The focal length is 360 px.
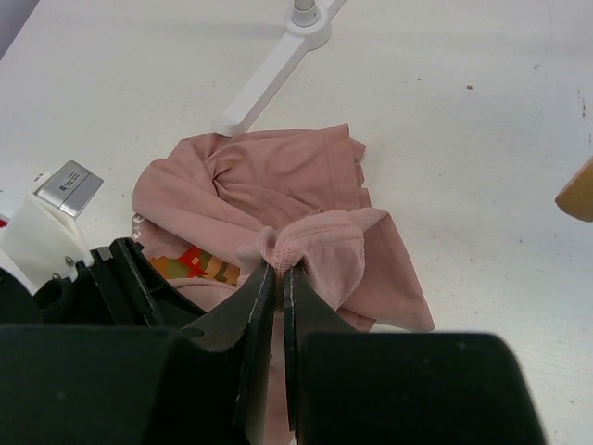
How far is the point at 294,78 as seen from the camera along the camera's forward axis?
1.491ft

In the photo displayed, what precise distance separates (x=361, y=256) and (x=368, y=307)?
0.157 meters

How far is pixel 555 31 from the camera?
15.85 inches

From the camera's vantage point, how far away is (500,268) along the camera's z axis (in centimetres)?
33.0

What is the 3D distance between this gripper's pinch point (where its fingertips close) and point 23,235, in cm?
17.1

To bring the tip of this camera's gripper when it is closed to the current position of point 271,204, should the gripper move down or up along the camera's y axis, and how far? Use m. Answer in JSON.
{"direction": "up", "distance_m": 0.040}

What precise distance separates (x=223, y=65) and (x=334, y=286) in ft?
1.386

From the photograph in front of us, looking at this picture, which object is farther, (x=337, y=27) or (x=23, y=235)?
(x=337, y=27)

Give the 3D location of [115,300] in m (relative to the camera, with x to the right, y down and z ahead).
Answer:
(-0.100, 0.040, 0.199)

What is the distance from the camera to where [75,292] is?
20.2cm

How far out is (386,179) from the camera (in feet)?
1.255

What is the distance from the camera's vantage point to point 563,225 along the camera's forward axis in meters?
0.331

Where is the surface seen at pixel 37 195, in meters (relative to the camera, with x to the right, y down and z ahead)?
(-0.150, -0.019, 0.207)

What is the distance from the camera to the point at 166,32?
531 millimetres

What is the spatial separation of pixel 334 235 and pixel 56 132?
518mm

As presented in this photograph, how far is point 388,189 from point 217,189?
18.1 cm

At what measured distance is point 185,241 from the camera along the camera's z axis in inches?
13.88

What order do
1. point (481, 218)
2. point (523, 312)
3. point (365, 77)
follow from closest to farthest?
point (523, 312) < point (481, 218) < point (365, 77)

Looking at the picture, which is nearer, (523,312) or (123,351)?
(123,351)

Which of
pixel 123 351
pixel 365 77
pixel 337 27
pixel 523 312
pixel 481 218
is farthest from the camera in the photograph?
pixel 337 27

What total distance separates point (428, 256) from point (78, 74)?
556 mm

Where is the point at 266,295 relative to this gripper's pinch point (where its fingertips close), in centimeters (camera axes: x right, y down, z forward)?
(-0.3, 0.3, -4.1)

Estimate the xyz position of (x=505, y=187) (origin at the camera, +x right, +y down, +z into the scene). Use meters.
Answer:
(0.205, -0.040, 0.354)

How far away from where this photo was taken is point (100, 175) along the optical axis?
46.2 centimetres

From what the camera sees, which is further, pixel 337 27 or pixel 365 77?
pixel 337 27

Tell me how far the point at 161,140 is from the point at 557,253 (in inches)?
17.78

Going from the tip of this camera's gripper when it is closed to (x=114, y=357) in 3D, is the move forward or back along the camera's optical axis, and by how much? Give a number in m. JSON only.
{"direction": "back", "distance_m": 0.116}
